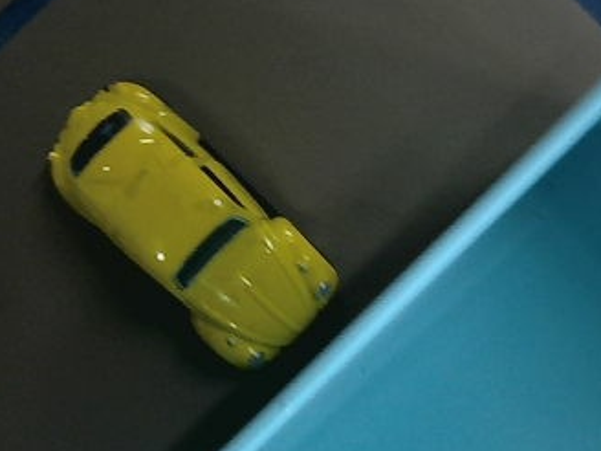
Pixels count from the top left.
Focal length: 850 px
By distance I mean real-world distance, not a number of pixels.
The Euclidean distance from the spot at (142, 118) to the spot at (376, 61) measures 3 inches.
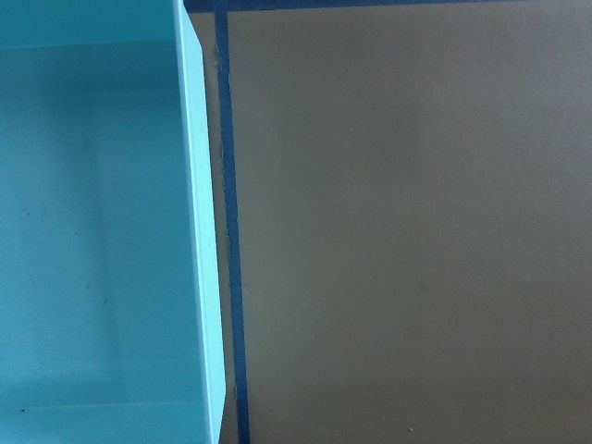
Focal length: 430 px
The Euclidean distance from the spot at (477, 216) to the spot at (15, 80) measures 16 inches.
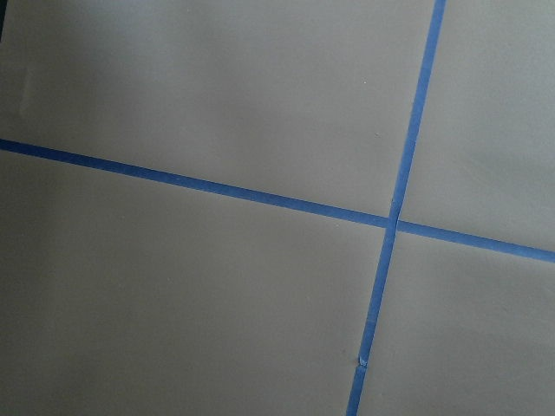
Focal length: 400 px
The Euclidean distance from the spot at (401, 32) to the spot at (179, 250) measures 11 inches.
